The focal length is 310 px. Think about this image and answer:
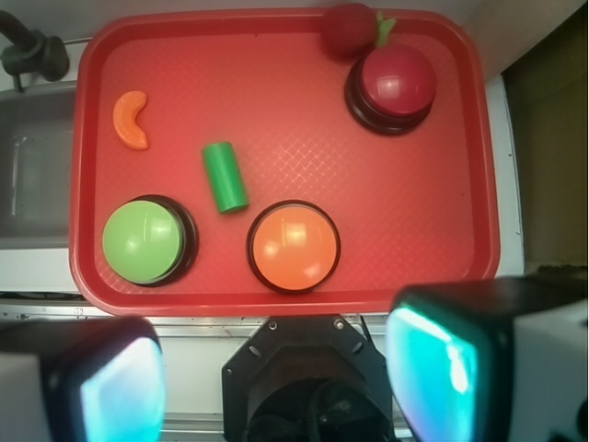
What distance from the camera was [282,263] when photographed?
0.247 meters

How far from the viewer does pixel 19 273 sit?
0.992 ft

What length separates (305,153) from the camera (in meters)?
0.305

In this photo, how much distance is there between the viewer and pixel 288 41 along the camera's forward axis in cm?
31.7

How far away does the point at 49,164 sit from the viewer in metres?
0.312

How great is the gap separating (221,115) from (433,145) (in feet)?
0.726

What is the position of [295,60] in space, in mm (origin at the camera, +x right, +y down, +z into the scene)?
(17, -174, 315)

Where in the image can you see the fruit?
(348, 30)

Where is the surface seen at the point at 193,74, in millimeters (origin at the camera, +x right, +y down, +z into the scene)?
(-90, -158, 311)

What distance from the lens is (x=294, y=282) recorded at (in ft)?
0.815

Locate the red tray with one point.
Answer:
[415, 203]

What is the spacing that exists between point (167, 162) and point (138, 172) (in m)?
0.031

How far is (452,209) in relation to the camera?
30.2 centimetres

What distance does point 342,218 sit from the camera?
29.9 cm

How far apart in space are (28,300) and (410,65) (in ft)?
1.490

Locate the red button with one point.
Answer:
(397, 80)

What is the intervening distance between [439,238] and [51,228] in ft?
1.312
